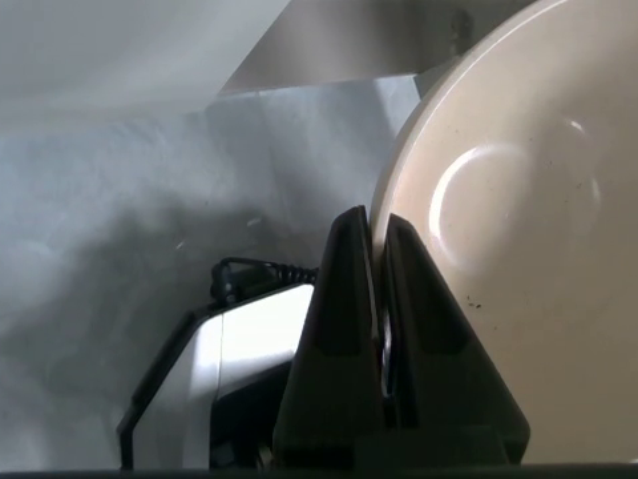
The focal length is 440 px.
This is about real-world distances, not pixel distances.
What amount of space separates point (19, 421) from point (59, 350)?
110 millimetres

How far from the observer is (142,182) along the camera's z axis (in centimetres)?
69.3

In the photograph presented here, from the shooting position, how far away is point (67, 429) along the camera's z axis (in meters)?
0.663

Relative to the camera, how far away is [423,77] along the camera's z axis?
761 millimetres

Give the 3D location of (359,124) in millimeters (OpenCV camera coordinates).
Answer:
(82, -229, 860)

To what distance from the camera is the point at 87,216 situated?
0.661m

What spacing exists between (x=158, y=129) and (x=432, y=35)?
0.478 m

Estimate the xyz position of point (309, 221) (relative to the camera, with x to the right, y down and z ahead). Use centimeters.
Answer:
(-1.7, -3.4, 81.8)

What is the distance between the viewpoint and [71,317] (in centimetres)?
65.8

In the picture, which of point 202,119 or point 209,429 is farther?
point 202,119

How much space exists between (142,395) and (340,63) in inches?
21.57

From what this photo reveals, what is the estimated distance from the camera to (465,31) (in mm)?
659

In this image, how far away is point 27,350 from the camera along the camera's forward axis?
638 mm

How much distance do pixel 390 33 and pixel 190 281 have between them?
0.528m

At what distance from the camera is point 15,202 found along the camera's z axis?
62.3 centimetres

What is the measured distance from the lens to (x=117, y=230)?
0.680 m

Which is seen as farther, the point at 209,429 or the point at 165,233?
the point at 165,233

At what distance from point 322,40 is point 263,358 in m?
0.473

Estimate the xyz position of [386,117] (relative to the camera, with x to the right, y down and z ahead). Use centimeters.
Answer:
(14.0, -25.0, 88.5)

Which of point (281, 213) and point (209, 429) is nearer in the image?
point (209, 429)

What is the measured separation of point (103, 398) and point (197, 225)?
0.306 m
